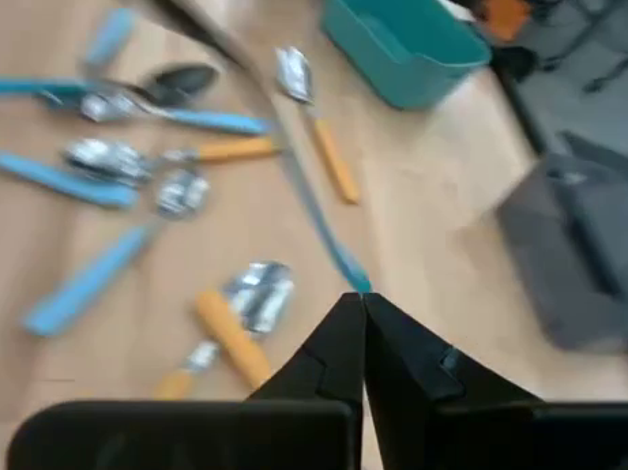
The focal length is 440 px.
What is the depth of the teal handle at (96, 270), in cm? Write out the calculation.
Actual size ≈ 9.2 cm
Endpoints: (34, 333), (142, 225)
Size in the image = √((142 − 34)² + (333 − 225)²) = 153 px
Depth = focal length × actual size ÷ size in the image = 440 × 9.2 ÷ 153 = 26.5 cm
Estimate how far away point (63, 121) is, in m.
0.323
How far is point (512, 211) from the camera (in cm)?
47.5
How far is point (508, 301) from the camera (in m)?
0.425
